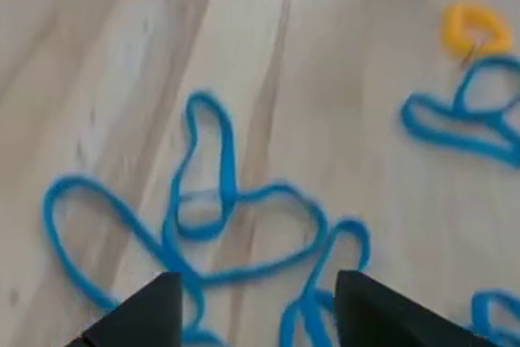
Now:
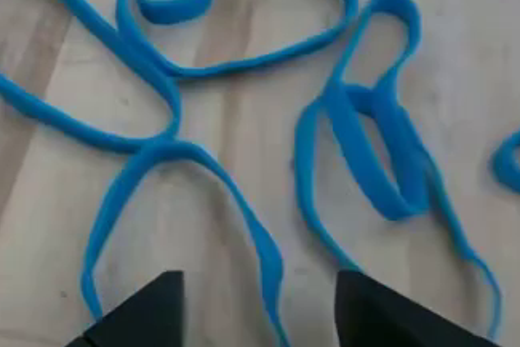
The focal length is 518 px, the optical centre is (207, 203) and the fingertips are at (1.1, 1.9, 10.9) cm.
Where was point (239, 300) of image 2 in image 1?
out of view
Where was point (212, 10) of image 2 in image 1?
[225, 231]
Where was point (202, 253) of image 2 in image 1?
out of view
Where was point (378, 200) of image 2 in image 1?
out of view
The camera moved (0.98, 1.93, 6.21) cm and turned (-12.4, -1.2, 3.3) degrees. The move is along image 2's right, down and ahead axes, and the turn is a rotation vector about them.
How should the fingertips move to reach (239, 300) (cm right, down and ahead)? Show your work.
Match in image 1: out of view, so can't triangulate
Estimated depth ≈ 11.5 cm
Right of the camera = (x - centre x) * depth / focal length = (239 - 207) * 11.5 / 518 = 0.7 cm
Down from the camera = (y - centre y) * depth / focal length = (300 - 203) * 11.5 / 518 = 2.2 cm
Offset = (right, down, depth) - fingertips = (0.7, 2.2, 11.5) - (1.1, 1.9, 10.9) = (-0.4, 0.3, 0.6) cm
Is that point where the fingertips would close? yes
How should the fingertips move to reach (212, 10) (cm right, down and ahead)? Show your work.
Match in image 1: (225, 231)
Lens distortion: small
Without the rotation = (225, 231) rotated by (12.4, 1.2, -3.3) degrees = (235, 117)
Parallax in y = 117 - 10 = 107 px
Pixels from centre = 117 - 203 = -86 px
Depth = (focal length * move down - pixels from centre * move ahead) / parallax = (518 * 1.93 - (-86) * 6.21) / 107 = (999.74 - (-534.06)) / 107 = 1533.8 / 107 = 14.3 cm
Right of the camera = (x - centre x) * depth / focal length = (212 - 207) * 14.3 / 518 = 0.1 cm
Down from the camera = (y - centre y) * depth / focal length = (10 - 203) * 14.3 / 518 = -5.3 cm
Offset = (right, down, depth) - fingertips = (0.1, -5.3, 14.3) - (1.1, 1.9, 10.9) = (-1.0, -7.2, 3.4) cm
Is that point where the fingertips would close? no
